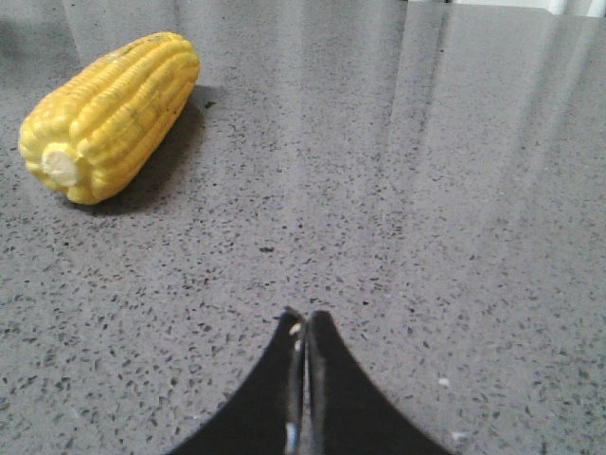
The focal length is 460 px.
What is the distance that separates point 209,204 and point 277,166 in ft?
0.165

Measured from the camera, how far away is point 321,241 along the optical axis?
21.0cm

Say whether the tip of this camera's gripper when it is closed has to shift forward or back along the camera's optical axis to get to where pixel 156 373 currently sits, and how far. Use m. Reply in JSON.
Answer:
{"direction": "forward", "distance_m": 0.035}

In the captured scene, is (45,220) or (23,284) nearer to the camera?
(23,284)

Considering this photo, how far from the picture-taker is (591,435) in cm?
14.2

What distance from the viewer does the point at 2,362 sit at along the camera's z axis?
6.03 inches

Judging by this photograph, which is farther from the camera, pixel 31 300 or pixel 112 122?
pixel 112 122

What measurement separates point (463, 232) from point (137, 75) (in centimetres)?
17.9

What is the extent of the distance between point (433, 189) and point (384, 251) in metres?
0.062

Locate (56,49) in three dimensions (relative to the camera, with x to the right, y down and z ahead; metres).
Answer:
(-0.211, -0.142, 0.395)

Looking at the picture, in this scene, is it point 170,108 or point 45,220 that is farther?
point 170,108

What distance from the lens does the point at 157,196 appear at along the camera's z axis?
0.231 m

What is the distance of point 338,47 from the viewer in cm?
43.3

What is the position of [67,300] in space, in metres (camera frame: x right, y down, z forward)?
(-0.090, 0.031, 0.175)

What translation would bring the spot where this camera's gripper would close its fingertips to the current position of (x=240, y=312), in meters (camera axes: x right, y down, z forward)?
(-0.025, 0.004, 0.057)

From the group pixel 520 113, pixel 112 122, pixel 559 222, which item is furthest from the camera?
pixel 520 113

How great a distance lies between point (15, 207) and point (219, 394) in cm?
14.3

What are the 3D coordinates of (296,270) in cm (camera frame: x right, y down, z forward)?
(-0.4, 2.2, 19.4)

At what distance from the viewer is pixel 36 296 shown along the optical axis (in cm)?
17.7

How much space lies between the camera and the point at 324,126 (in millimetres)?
303

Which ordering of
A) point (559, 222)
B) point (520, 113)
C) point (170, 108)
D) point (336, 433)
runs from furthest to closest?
point (520, 113) > point (170, 108) > point (559, 222) > point (336, 433)

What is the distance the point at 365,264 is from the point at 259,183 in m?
0.078

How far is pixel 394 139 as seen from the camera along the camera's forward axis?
292mm

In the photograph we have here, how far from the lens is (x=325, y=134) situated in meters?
0.295

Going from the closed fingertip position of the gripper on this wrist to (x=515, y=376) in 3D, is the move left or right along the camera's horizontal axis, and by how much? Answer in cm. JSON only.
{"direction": "right", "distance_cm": 7.0}

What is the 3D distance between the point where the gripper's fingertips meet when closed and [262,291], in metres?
0.069

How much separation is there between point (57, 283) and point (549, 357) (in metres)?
0.185
